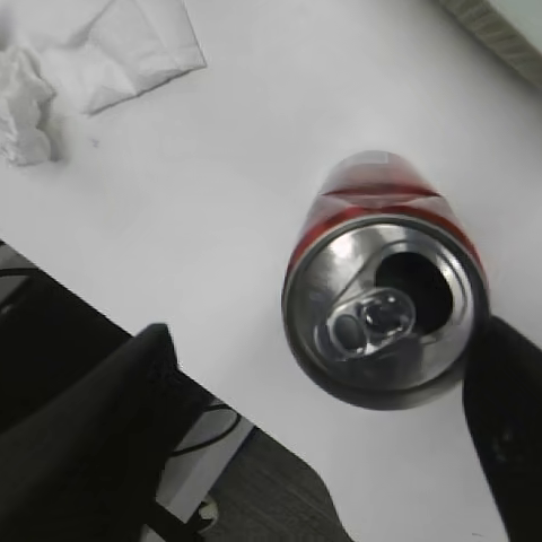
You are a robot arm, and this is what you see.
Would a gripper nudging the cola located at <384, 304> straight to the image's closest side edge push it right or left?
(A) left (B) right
B
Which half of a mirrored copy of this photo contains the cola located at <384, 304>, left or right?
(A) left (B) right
A
